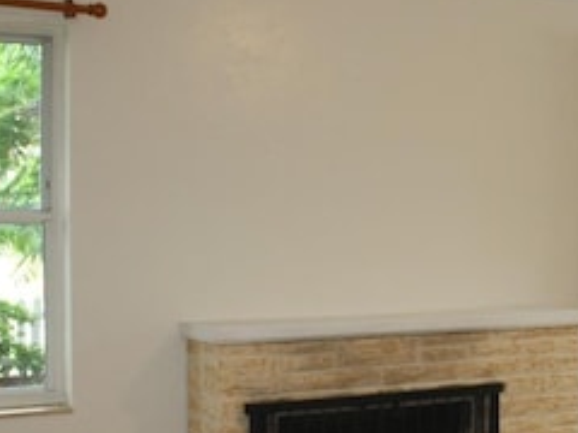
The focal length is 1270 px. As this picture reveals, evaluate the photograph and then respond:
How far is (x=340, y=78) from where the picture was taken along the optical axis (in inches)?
186

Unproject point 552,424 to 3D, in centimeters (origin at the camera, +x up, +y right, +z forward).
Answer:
(-80, 101, 479)

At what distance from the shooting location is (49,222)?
174 inches

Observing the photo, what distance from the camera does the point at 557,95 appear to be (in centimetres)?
512

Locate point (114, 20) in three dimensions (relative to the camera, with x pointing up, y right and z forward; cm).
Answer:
(65, -57, 440)

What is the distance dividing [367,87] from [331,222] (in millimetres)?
523

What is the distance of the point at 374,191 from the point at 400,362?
0.67 meters

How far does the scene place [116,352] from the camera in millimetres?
4398

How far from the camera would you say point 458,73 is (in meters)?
4.92

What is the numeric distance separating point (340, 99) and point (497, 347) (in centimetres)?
108

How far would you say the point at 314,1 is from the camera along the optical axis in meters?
4.67

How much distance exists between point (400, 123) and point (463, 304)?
75 cm

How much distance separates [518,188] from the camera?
5.05 m

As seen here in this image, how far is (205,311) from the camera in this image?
451cm

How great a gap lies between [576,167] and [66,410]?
7.38 feet

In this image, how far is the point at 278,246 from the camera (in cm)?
462

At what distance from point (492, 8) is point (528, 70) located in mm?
295

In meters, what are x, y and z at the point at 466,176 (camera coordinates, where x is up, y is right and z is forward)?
(0.16, 0.69, 4.94)
